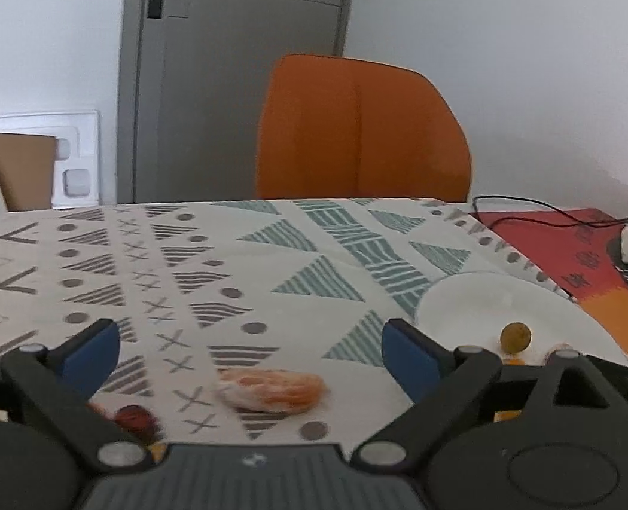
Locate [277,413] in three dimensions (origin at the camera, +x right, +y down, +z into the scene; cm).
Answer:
(-2.1, 9.9, 26.6)

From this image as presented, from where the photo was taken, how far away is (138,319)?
30.5 cm

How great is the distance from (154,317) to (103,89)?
1.391 m

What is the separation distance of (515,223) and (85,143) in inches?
55.99

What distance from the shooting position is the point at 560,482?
0.053 metres

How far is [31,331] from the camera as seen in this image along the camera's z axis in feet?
0.874

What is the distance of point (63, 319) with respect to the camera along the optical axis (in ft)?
0.939

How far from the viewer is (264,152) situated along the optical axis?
68.6 centimetres

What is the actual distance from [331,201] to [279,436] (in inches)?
14.04

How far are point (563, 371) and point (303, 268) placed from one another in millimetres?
330

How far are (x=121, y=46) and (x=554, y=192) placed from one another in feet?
4.657

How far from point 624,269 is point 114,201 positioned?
1.637 metres

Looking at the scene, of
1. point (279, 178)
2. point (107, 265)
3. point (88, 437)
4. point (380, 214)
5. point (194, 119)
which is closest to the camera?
point (88, 437)

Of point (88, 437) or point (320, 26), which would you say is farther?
point (320, 26)

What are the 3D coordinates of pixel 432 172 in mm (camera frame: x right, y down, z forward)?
(243, -162, 869)

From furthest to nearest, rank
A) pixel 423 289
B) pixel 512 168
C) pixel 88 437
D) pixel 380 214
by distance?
pixel 512 168
pixel 380 214
pixel 423 289
pixel 88 437

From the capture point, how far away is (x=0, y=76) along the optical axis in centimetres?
117.7

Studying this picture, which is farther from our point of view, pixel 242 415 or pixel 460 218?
pixel 460 218

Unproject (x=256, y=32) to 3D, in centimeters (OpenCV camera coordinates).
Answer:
(-19.9, -82.9, 150.7)

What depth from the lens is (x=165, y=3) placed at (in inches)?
51.56

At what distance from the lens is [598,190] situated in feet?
2.747

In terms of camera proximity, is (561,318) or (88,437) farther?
(561,318)

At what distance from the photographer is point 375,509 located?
0.052 meters
